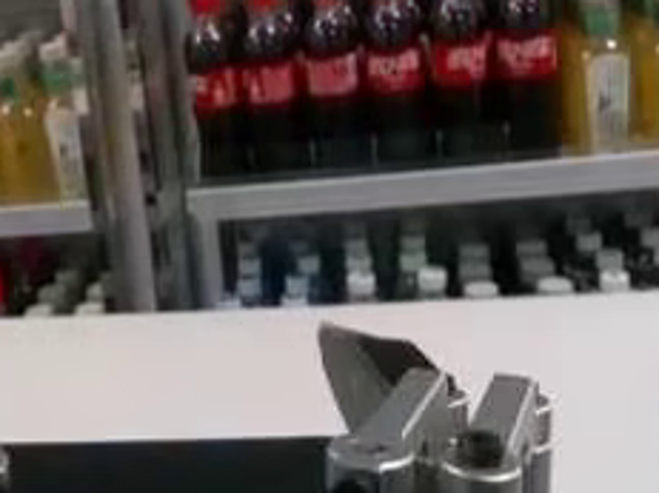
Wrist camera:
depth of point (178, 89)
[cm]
113.9cm

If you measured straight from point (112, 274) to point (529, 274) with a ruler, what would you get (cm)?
49.8cm

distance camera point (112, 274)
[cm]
108.8cm

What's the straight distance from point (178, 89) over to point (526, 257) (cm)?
48.1cm

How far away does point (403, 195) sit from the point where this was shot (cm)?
112.9cm

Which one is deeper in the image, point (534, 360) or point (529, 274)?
Point (529, 274)

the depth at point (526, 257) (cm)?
125.9cm

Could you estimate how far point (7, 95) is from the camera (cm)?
113.9cm

